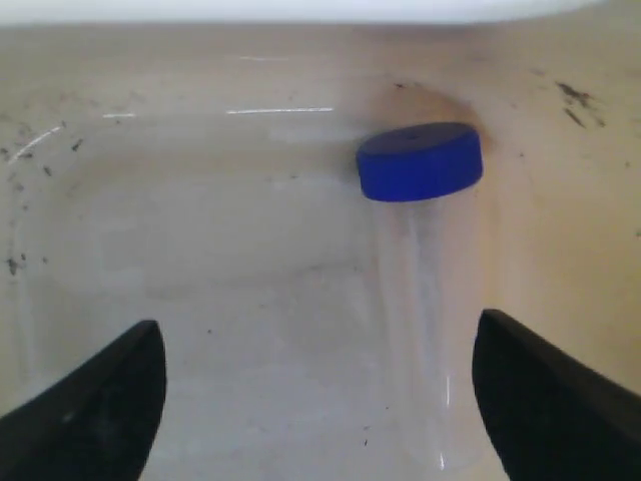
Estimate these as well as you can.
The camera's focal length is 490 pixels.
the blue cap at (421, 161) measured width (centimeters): 3.2
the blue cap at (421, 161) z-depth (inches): 4.8
